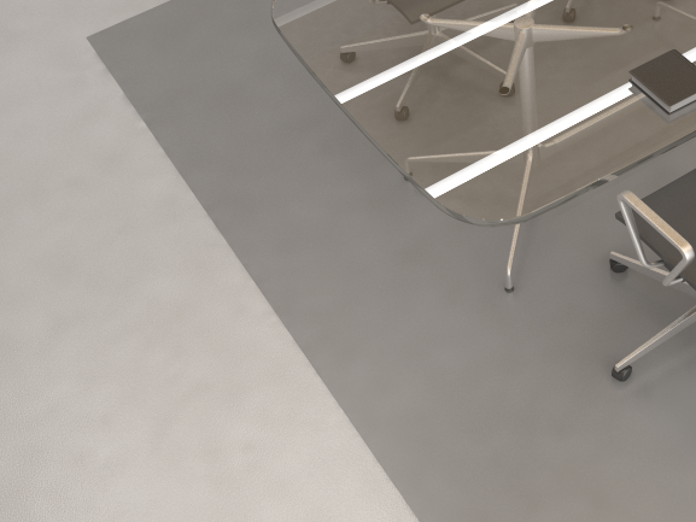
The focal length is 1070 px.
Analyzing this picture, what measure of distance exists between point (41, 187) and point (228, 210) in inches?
30.5

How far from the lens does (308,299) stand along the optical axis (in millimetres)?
3565

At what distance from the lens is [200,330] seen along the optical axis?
357 centimetres

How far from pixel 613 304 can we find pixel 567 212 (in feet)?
1.39

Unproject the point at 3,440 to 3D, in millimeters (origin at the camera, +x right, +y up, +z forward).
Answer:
(-1072, -563, 3415)

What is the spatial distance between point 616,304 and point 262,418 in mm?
1165

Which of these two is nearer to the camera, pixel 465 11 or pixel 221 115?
pixel 465 11

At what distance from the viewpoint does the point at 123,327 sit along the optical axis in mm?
3635

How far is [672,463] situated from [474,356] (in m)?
0.69

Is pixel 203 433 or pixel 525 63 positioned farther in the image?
pixel 203 433

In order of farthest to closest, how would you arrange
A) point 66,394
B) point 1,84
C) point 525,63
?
point 1,84 > point 66,394 > point 525,63

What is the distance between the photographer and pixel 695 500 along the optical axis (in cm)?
285

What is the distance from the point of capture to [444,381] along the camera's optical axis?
3253 millimetres

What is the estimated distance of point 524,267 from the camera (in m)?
3.49

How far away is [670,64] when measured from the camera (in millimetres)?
2895

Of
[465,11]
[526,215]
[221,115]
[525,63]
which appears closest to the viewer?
[526,215]

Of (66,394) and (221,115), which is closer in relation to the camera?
(66,394)

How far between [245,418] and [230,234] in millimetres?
785

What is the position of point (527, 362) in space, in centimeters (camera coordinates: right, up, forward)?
(55, -31, 324)

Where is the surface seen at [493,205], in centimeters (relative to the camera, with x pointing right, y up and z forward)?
(37, 14, 271)

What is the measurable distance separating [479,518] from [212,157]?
1.83 m

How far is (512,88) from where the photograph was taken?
299 cm

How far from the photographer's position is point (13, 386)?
140 inches
